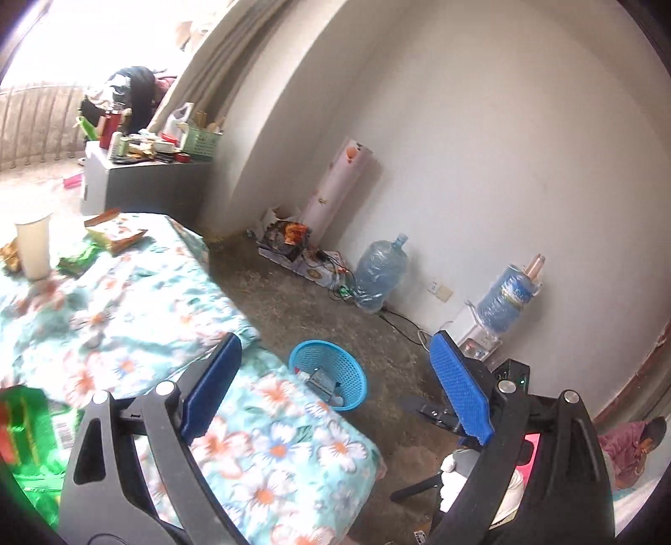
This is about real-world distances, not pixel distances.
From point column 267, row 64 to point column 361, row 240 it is 123 centimeters.
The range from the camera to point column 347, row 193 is 152 centimeters.
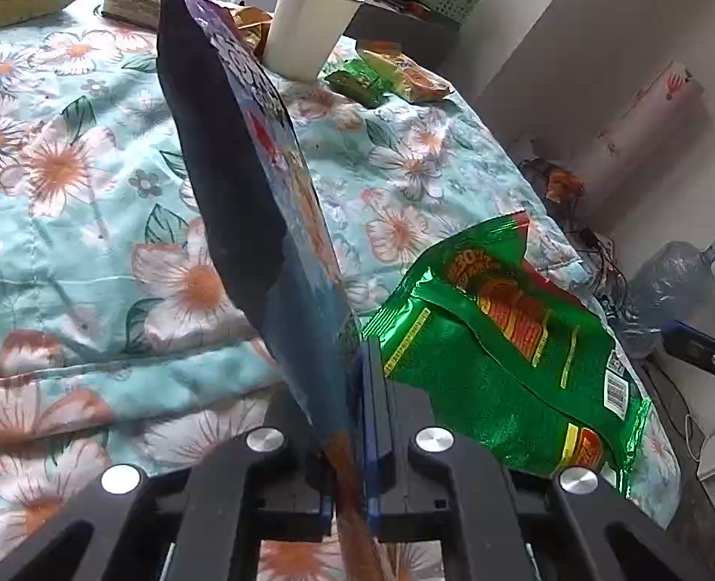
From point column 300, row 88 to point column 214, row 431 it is 28 centimeters.
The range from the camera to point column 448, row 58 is 138 centimeters.
